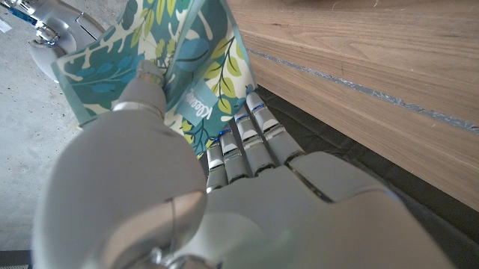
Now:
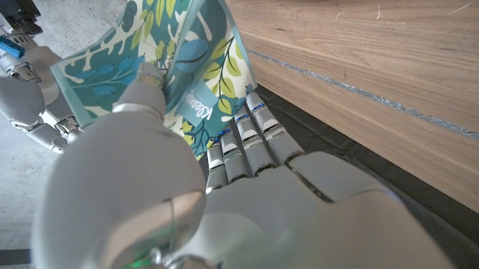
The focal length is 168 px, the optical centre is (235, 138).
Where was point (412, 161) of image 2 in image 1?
[414, 160]
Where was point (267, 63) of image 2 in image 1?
[265, 62]
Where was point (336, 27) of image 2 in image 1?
[332, 18]
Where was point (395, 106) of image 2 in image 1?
[395, 101]
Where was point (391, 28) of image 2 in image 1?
[389, 15]
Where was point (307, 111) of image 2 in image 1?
[306, 111]
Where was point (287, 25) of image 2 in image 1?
[283, 19]
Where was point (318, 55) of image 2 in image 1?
[315, 50]
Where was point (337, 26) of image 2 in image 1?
[334, 17]
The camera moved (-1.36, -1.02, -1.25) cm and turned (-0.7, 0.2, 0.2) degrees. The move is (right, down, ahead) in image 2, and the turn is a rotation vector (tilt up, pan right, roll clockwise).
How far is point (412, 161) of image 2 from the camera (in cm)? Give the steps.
Match in image 1: (414, 160)
Lens distortion: small
With the camera's turn undone = (414, 160) rotated by (0.7, -0.2, -0.2) degrees = (413, 157)
Parallax in y = 157 - 161 = -4 px, too small to triangulate
Estimated depth ≈ 40.3 cm
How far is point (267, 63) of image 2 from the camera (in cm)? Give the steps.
Match in image 1: (265, 62)
Lens distortion: small, but non-square pixels can throw off triangulation
Estimated depth ≈ 61.5 cm
